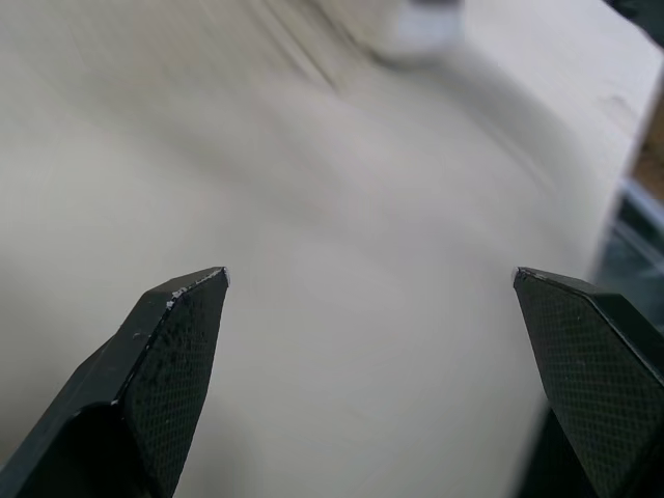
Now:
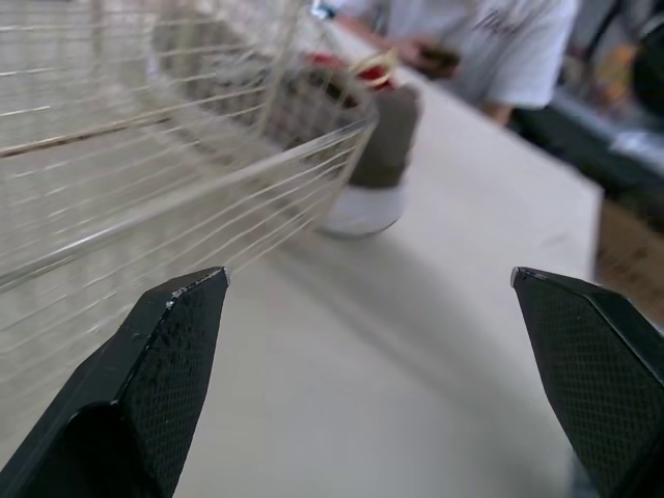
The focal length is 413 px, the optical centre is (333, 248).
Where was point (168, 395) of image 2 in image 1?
on the gripper
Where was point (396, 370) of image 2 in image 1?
[445, 185]
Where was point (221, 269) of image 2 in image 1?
on the gripper
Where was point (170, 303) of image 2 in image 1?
on the gripper
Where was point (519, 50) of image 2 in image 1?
out of view
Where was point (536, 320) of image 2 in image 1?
on the gripper
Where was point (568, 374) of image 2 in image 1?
on the gripper
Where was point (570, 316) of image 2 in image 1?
on the gripper
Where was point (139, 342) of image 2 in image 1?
on the gripper
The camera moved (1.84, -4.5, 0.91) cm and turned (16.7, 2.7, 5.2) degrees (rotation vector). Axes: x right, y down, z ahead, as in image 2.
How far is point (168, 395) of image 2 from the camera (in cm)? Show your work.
Match in image 1: it moves with the camera, so can't triangulate
Estimated depth ≈ 6.7 cm
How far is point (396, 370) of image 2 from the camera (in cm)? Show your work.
Match in image 1: (445, 185)
Lens distortion: small
Without the rotation = (445, 185) rotated by (-16.7, -2.7, -5.2) degrees = (423, 297)
Parallax in y = 297 - 370 = -73 px
Pixels from centre = 297 - 248 = 49 px
Depth = (focal length * move down - pixels from centre * move ahead) / parallax = (413 * (-4.5) - 49 * 0.91) / (-73) = (-1858.5 - 44.59) / (-73) = -1903.09 / (-73) = 26.1 cm
